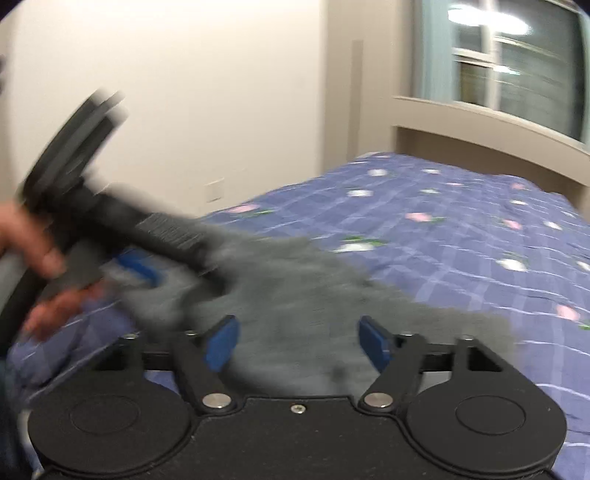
**How far away from the viewer does the spot at (350,267) sit?
A: 0.3 m B: 0.2 m**
A

**Say which is more distant from the camera: the spot at (511,98) or the spot at (198,44).
A: the spot at (198,44) B: the spot at (511,98)**
B

**Verify: the spot at (501,126) has smaller depth from the camera than the spot at (458,144).
A: No B: Yes**
B

